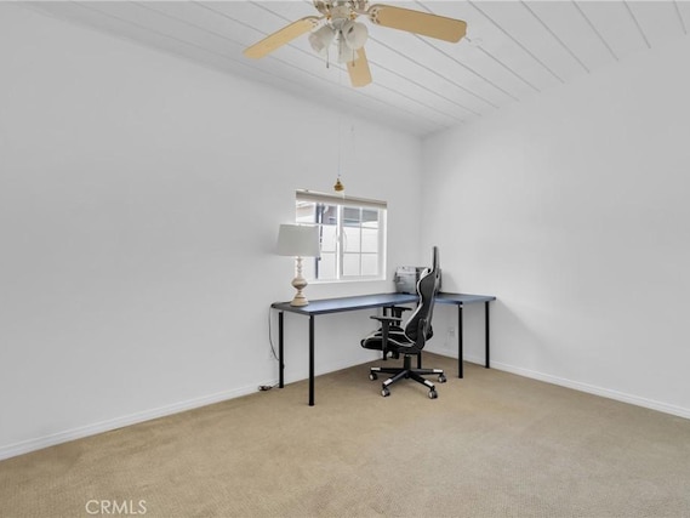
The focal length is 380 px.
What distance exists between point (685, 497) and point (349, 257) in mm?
2992

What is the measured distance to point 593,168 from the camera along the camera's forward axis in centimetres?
305

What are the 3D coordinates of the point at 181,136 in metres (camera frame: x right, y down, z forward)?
(-1.19, -0.89, 2.80)

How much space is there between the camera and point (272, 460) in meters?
2.10

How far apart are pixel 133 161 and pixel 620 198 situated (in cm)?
358

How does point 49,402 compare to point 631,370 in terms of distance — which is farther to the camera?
point 631,370

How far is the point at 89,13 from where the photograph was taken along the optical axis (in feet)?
7.61

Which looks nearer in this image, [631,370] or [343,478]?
[343,478]

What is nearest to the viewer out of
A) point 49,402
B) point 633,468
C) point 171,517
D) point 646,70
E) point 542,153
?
point 171,517

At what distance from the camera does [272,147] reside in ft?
10.7

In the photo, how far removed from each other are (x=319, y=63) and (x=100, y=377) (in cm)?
264

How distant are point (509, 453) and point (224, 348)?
2.11m

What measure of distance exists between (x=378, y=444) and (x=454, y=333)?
2227mm

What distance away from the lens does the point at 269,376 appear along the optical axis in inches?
128

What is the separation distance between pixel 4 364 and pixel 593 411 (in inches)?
149

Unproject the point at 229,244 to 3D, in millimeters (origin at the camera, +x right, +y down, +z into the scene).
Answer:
(-905, -115, 3026)

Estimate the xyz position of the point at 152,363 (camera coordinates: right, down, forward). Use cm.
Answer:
(-133, 72, 267)

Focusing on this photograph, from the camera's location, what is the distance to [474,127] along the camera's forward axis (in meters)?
3.95

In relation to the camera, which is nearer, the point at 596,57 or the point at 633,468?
the point at 633,468

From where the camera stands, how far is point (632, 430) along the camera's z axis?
241 centimetres

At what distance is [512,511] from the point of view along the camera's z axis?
5.41 feet

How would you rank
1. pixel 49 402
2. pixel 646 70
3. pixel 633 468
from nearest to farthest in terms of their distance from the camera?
pixel 633 468
pixel 49 402
pixel 646 70

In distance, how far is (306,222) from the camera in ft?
12.4
